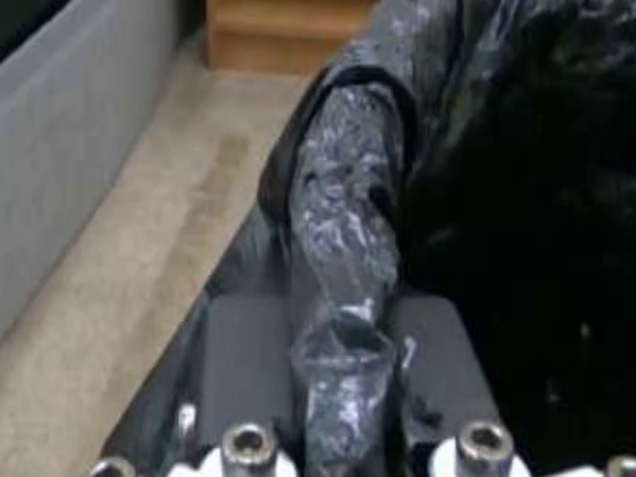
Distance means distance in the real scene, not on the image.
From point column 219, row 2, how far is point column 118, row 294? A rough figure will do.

0.58 metres

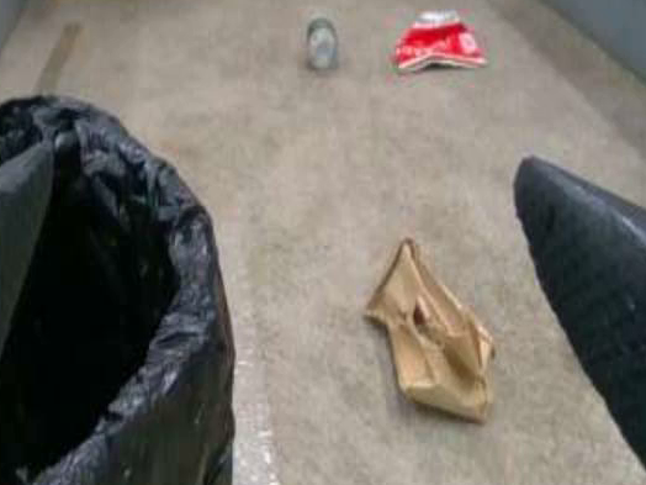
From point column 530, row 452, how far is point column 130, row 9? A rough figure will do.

1.20 metres

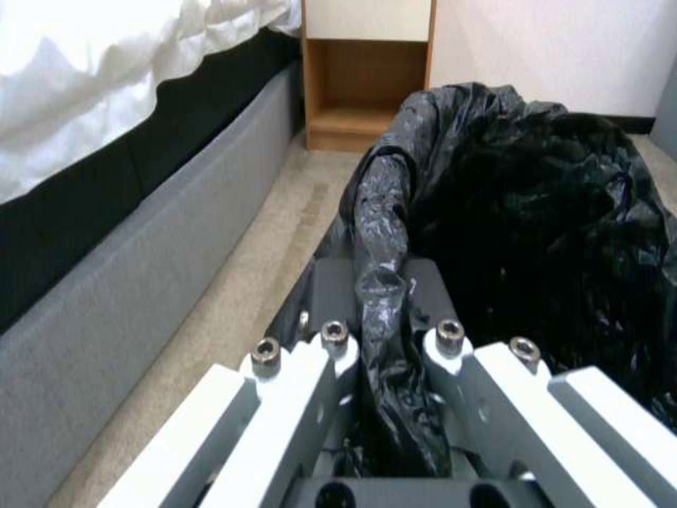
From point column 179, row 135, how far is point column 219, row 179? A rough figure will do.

0.11 metres

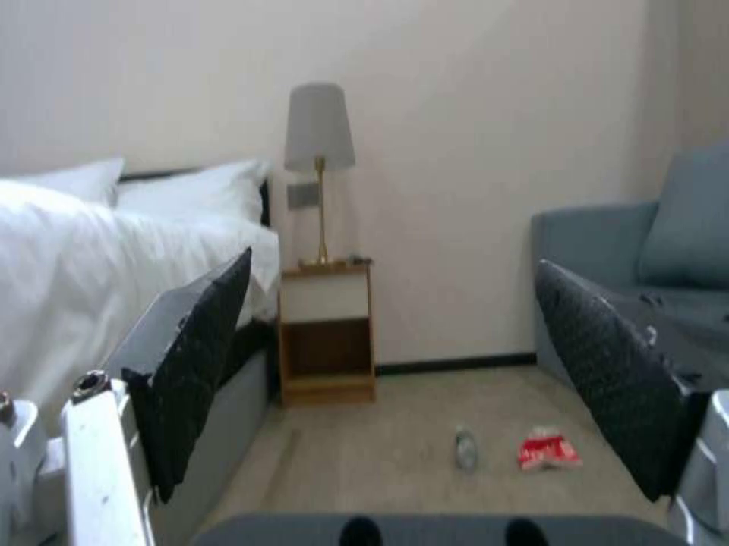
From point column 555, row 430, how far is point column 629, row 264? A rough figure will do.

0.85 metres

